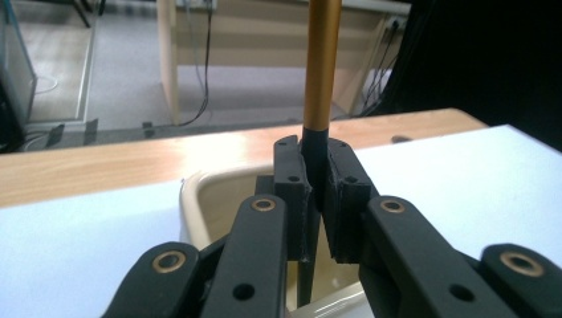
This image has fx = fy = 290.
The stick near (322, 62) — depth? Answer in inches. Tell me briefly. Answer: Roughly 3.3 inches.
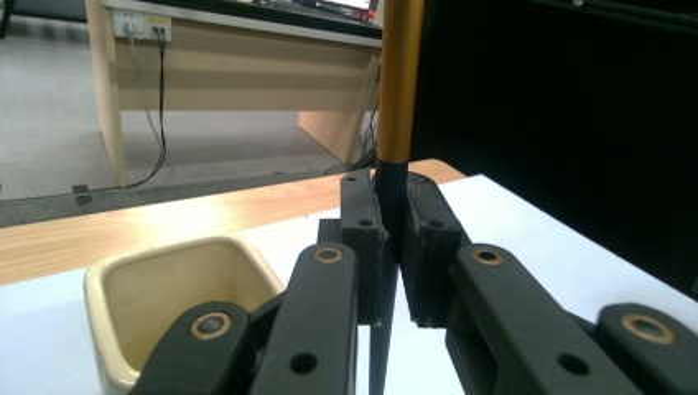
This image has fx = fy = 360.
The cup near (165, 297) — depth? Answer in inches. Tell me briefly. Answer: Roughly 8.1 inches.
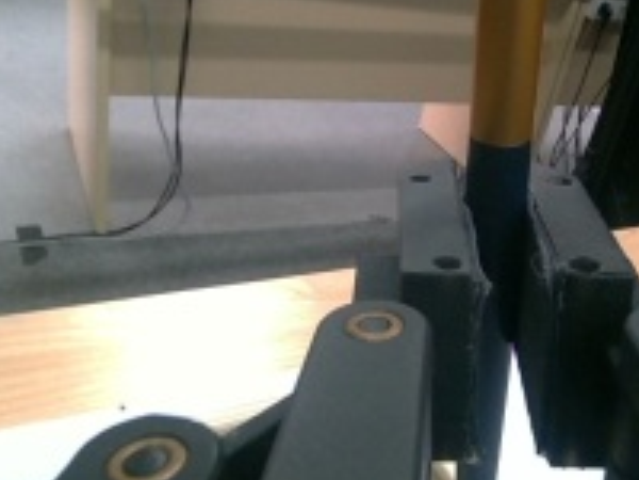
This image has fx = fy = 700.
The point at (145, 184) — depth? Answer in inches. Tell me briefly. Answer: Roughly 74.8 inches.
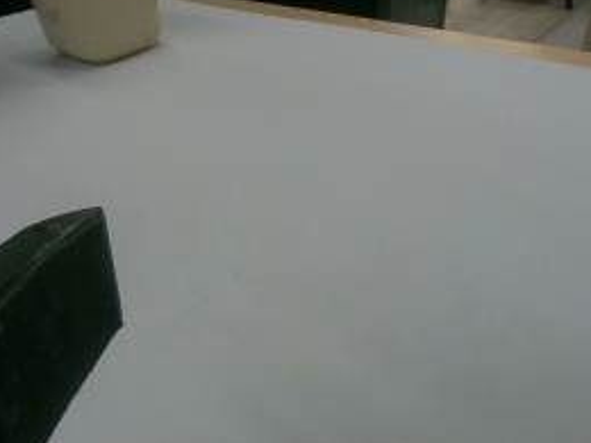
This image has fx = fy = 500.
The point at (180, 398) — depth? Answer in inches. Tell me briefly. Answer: Roughly 6.3 inches.
